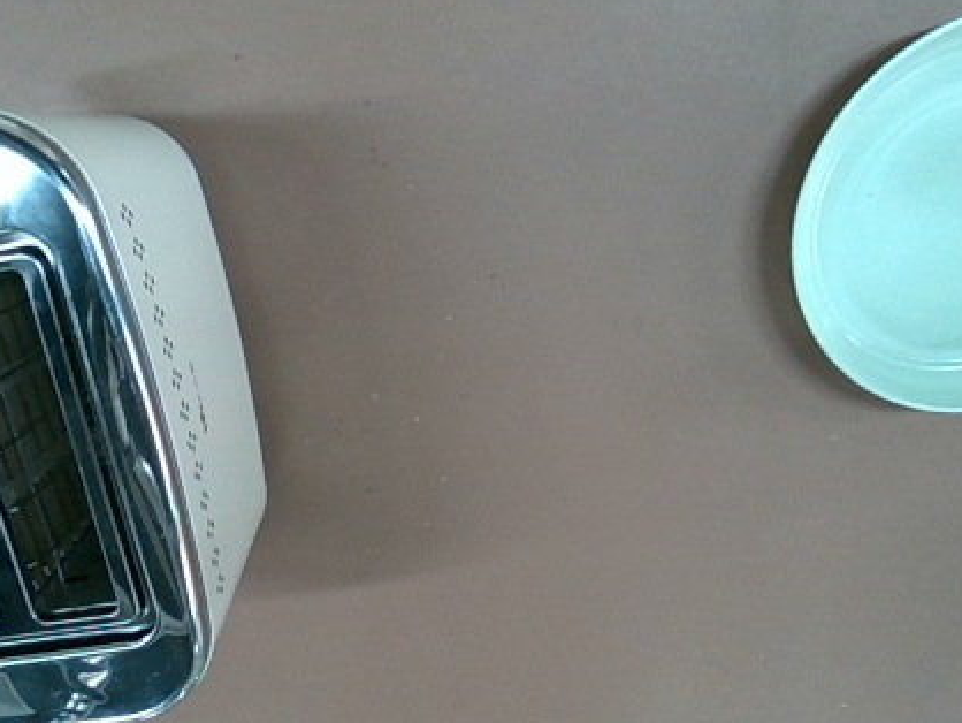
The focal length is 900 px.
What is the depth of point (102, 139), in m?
0.352
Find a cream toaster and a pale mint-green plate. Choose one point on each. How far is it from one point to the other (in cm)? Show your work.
Cream toaster: at (164, 383), depth ≈ 34.0 cm
Pale mint-green plate: at (956, 203), depth ≈ 45.6 cm
Difference in the image plane ≈ 39.6 cm
Depth difference = 45.6 - 34.0 = 11.6 cm
Total distance = sqrt(difference in the image plane^2 + depth difference^2) = sqrt(39.6^2 + 11.6^2) = 41.3 cm
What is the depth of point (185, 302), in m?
0.389
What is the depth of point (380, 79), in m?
0.456
